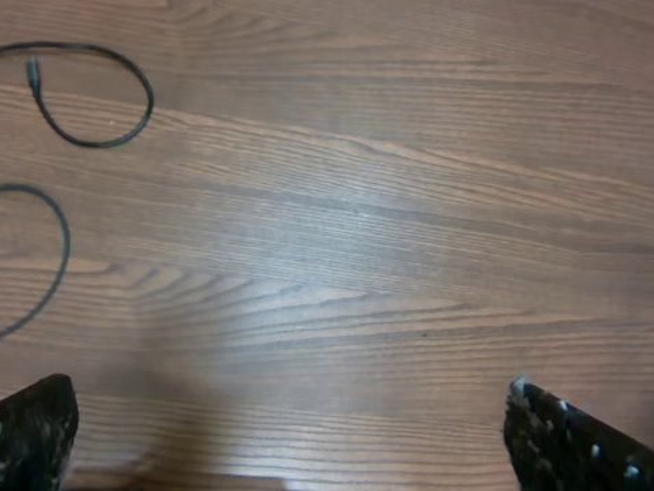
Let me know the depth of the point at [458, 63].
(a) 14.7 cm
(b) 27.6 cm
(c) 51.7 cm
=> (c)
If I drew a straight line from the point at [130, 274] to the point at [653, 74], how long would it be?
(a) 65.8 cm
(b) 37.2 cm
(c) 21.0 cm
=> (a)
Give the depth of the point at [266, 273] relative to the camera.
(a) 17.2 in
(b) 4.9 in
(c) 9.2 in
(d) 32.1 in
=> (a)
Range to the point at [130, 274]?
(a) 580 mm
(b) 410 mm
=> (b)
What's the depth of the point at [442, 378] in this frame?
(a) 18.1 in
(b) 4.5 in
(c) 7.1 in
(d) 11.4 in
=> (a)
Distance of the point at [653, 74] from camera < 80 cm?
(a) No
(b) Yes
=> (b)
